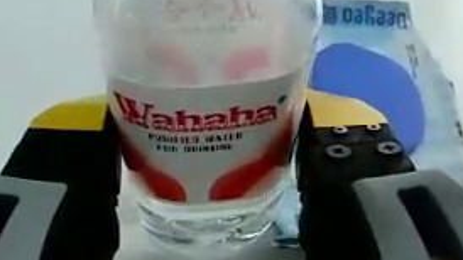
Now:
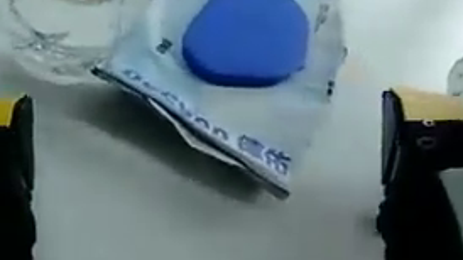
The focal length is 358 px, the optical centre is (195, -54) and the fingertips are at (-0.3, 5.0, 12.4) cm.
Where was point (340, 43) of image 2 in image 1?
[442, 77]
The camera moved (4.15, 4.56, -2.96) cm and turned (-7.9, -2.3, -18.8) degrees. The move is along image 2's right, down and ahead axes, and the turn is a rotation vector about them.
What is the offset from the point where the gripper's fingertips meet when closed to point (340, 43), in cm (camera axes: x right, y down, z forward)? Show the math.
Match in image 1: (442, 77)
Lens distortion: too large to triangulate
Depth ~ 22.7 cm
Right of the camera ~ 10.0 cm
Down from the camera ~ 6.7 cm
Offset = (right, down, depth) - fingertips = (10.0, 6.7, 22.7) - (-0.3, 5.0, 12.4) = (10.3, 1.7, 10.3) cm
Would closing now pinch that exact spot? no
